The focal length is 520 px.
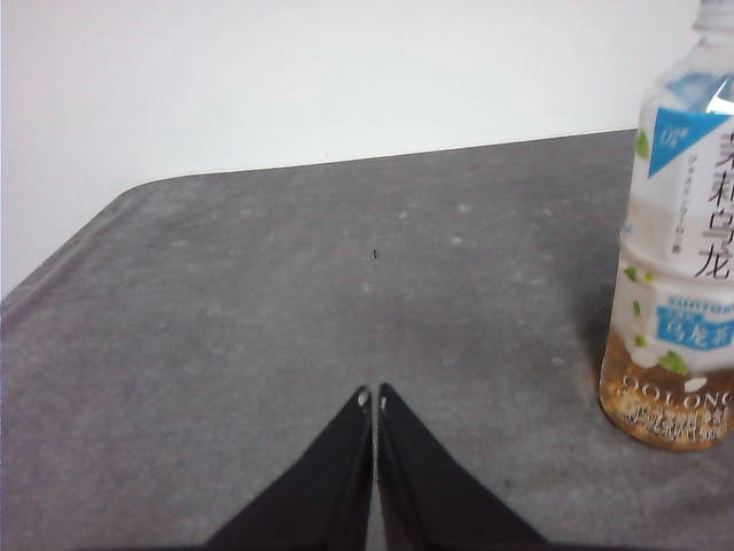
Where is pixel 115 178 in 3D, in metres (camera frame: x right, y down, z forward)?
(-0.363, -0.136, 0.731)

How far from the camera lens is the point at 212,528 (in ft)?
0.851

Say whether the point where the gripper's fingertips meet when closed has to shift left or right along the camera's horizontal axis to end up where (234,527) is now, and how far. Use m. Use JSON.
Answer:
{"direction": "left", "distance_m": 0.020}

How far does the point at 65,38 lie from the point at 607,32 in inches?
26.12

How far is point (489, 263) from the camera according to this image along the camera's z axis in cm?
45.0

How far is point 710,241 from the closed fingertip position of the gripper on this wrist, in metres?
0.160

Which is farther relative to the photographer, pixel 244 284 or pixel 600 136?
pixel 600 136

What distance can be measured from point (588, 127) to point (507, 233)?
311 mm

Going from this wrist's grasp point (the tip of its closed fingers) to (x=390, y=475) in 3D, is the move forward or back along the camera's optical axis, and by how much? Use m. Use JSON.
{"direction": "back", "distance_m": 0.025}

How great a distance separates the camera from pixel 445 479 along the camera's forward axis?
81 mm

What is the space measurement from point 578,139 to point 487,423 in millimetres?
520

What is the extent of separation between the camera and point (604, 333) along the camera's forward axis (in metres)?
0.354

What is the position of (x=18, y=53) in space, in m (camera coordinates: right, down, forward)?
(-0.443, -0.277, 0.645)

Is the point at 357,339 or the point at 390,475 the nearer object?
the point at 390,475

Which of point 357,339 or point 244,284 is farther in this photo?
point 244,284

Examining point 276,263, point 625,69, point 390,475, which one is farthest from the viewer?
point 625,69

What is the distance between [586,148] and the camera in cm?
66.6

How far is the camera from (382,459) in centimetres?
10.9

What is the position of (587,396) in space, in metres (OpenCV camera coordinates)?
(0.124, 0.071, 0.307)

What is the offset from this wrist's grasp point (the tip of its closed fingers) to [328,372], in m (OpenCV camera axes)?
(-0.033, 0.035, 0.227)

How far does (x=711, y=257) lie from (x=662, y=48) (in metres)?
0.570

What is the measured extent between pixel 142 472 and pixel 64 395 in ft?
0.360

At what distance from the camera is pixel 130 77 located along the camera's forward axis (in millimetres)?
664

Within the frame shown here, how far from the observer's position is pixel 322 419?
1.029ft

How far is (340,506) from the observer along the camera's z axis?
0.077 meters

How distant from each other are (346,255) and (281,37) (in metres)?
0.325

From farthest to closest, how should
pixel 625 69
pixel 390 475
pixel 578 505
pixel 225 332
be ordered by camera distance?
pixel 625 69 > pixel 225 332 > pixel 578 505 > pixel 390 475
